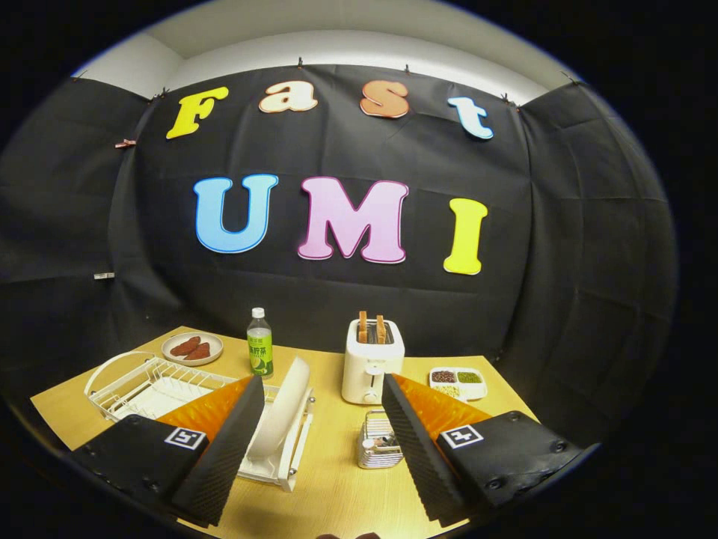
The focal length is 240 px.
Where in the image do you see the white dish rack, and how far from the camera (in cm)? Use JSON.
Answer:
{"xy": [157, 385], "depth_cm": 35.0}

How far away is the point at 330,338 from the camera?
79.3cm

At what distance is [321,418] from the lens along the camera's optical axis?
1.331ft

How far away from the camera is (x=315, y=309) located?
78.0cm

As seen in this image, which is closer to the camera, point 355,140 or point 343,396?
point 343,396

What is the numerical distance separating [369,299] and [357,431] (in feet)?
1.59

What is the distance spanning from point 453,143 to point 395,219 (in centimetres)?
45.5

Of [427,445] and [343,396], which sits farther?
[343,396]

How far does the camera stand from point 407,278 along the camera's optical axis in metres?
0.80

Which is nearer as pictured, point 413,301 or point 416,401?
point 416,401

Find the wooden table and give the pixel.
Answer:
(329, 494)

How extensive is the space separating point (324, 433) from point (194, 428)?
1.342ft

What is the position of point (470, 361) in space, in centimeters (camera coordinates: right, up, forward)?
(37.4, -33.3, 68.5)

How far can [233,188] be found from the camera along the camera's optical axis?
2.348 feet

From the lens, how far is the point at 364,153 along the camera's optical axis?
753mm

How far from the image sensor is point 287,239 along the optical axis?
75.1 centimetres

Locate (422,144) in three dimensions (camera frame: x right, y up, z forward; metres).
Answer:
(0.250, 0.522, 0.771)

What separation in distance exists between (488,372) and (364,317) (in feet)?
1.51

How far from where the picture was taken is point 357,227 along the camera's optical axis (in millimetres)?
769
